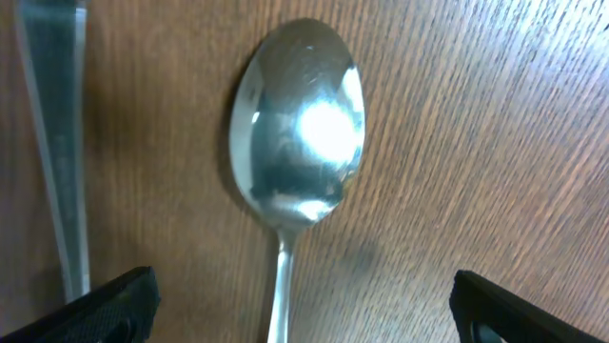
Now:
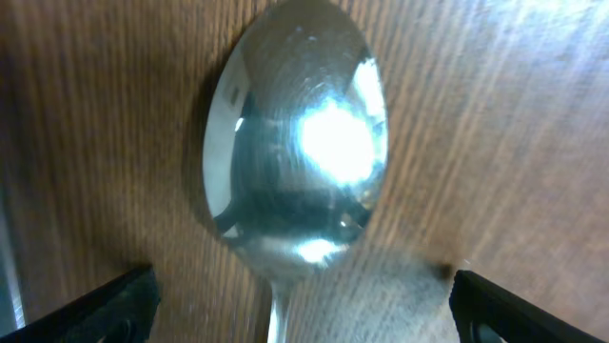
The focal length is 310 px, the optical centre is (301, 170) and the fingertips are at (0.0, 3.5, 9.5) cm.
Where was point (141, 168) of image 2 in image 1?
[182, 145]
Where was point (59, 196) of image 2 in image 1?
[120, 167]
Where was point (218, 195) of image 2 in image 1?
[240, 168]
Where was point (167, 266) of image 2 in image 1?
[198, 225]
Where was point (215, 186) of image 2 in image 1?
[238, 160]
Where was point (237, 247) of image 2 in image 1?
[253, 207]
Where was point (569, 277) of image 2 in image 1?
[525, 242]
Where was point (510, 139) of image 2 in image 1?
[463, 124]
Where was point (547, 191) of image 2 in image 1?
[498, 165]
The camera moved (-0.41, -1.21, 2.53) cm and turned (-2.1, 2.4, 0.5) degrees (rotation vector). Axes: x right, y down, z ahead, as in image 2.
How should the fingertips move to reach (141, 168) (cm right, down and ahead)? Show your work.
In image 1: (182, 145)
Lens distortion: small
Without the rotation = (182, 145) rotated by (2.1, -2.4, -0.5) degrees = (166, 134)
Shift in y = 134 − 168 = -34 px
Pixels from centre = 134 − 170 = -36 px
Depth = (focal length × move down − pixels from centre × move ahead) ÷ shift = (310 × (-1.21) − (-36) × 2.53) ÷ (-34) = (-375.1 − (-91.08)) ÷ (-34) = -284.02 ÷ (-34) = 8.4 cm
Right of the camera = (x − centre x) × depth ÷ focal length = (141 − 301) × 8.4 ÷ 310 = -4.3 cm
Down from the camera = (y − centre y) × depth ÷ focal length = (168 − 170) × 8.4 ÷ 310 = -0.1 cm
Offset = (right, down, depth) − fingertips = (-4.3, -0.1, 8.4) − (0.0, 3.5, 9.5) = (-4.3, -3.6, -1.1) cm
Between the fingers? no
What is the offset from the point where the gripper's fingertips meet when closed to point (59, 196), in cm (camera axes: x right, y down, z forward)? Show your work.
In image 1: (120, 167)
Lens distortion: small
Without the rotation = (120, 167) rotated by (2.1, -2.4, -0.5) degrees = (102, 157)
Shift in x = 102 − 59 = 43 px
Pixels from centre = 102 − 301 = -199 px
Depth = (focal length × move right − pixels from centre × move ahead) ÷ shift = (310 × (-0.41) − (-199) × 2.53) ÷ 43 = (-127.1 − (-503.47)) ÷ 43 = 376.37 ÷ 43 = 8.8 cm
Right of the camera = (x − centre x) × depth ÷ focal length = (59 − 301) × 8.8 ÷ 310 = -6.9 cm
Down from the camera = (y − centre y) × depth ÷ focal length = (196 − 170) × 8.8 ÷ 310 = 0.7 cm
Offset = (right, down, depth) − fingertips = (-6.9, 0.7, 8.8) − (0.0, 3.5, 9.5) = (-6.9, -2.8, -0.7) cm
Between the fingers? no
